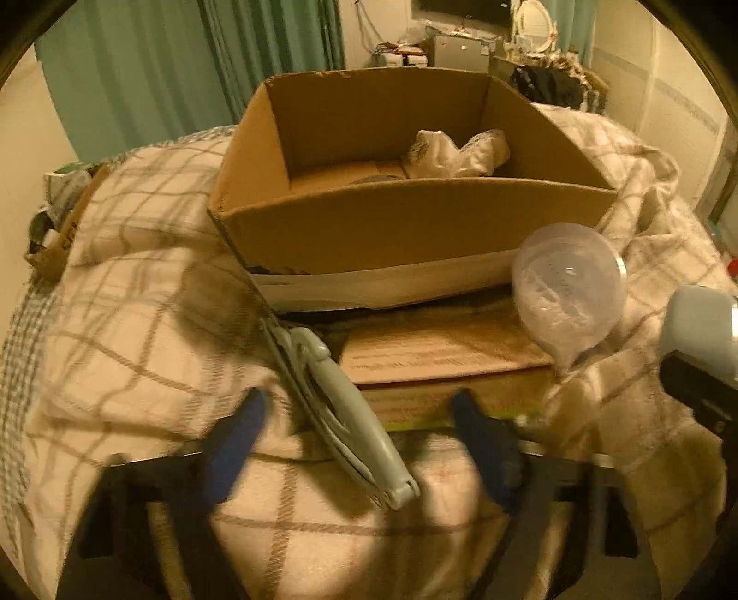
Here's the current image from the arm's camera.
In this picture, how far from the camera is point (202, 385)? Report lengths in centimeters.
~12 cm
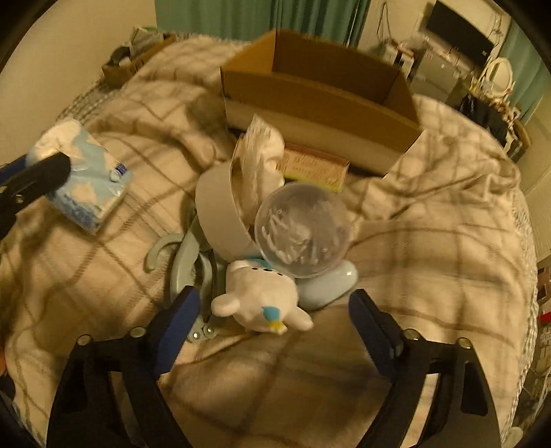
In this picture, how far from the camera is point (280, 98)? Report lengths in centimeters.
~18 cm
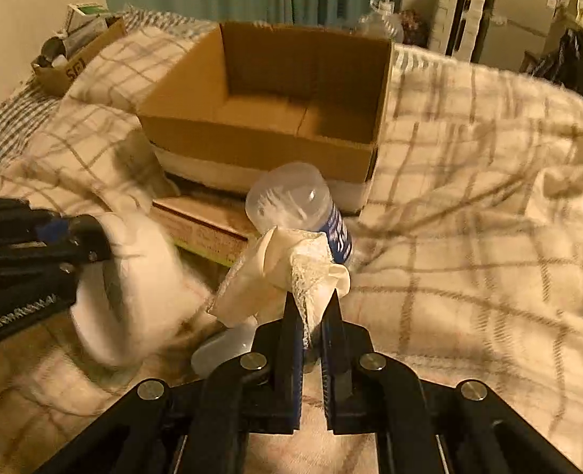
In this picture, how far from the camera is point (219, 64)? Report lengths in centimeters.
~37 cm
